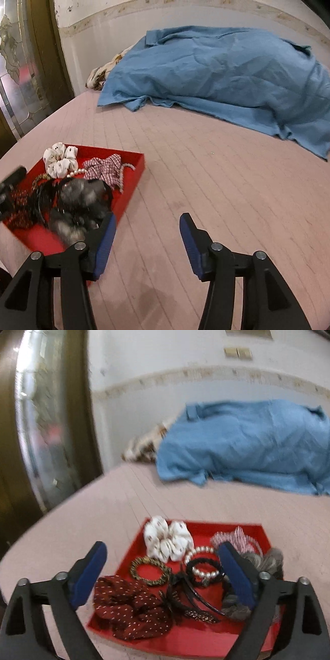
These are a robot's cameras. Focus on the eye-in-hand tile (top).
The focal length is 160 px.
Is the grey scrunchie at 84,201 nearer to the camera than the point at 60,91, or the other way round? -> the grey scrunchie at 84,201
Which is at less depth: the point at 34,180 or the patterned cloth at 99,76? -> the point at 34,180
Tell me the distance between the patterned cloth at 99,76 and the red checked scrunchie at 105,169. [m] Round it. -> ~0.62 m
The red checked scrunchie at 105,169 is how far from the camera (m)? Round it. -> ~0.25 m
